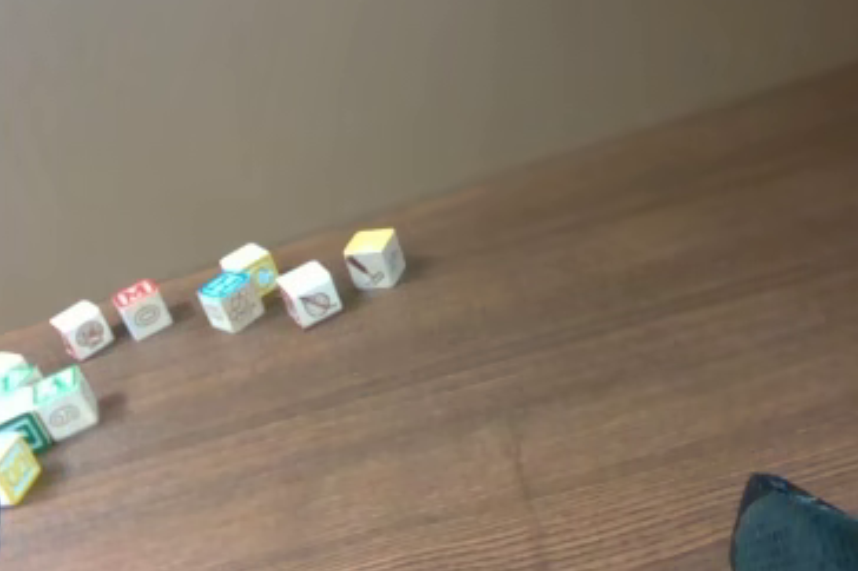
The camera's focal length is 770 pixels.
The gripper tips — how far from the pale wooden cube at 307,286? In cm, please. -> About 41.5 cm
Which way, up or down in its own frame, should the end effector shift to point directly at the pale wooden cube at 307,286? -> Down
